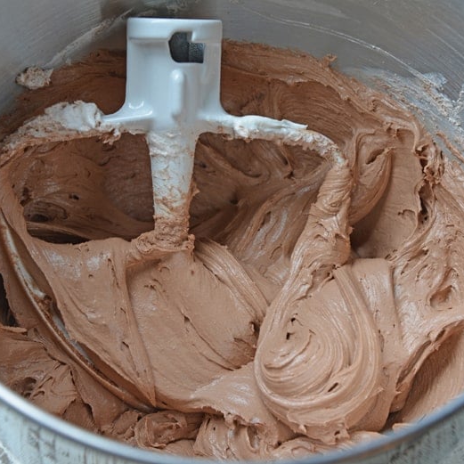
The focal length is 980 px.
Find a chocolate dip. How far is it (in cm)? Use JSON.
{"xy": [248, 273], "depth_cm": 37.2}
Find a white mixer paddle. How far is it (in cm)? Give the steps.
Pixel: (170, 111)
Opposite edges: (28, 122), (338, 149)
Size in the image = √((338 - 28)² + (149 - 122)²) = 311 px
True size ≈ 10.9 cm
Depth = focal length · true size / size in the image = 980 · 10.9 / 311 = 34.3 cm
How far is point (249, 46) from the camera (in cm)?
35.6
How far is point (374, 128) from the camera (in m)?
0.36
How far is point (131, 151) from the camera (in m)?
0.38
